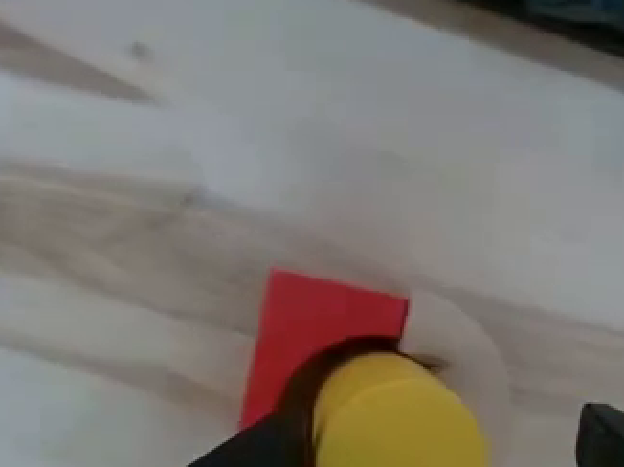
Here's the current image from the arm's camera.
<question>To line up with the gripper, should the red brick at (311, 364) travel right or left across the picture?</question>
<answer>right</answer>
<question>To drag the yellow cylinder at (397, 450) across to the red brick at (311, 364), does it go up or down in the image?</question>
<answer>up</answer>
